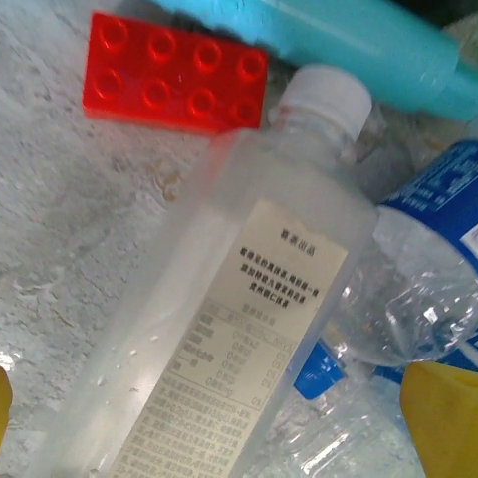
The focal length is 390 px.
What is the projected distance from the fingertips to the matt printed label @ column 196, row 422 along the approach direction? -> about 0.7 centimeters
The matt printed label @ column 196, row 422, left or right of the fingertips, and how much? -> 0.2 centimeters to the left
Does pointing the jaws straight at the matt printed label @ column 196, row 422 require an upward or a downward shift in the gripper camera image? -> down
